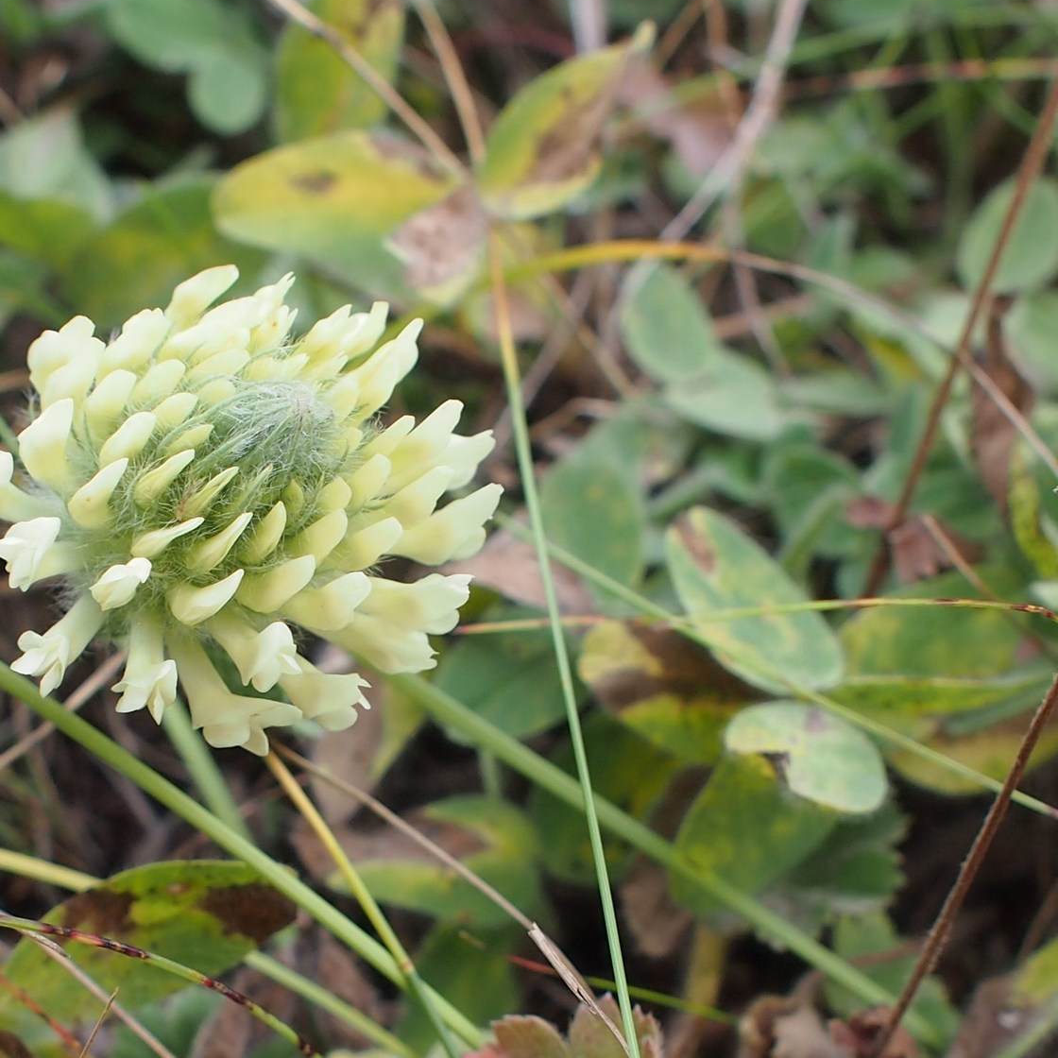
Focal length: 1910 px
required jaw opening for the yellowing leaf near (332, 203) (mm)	13
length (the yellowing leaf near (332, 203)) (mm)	22
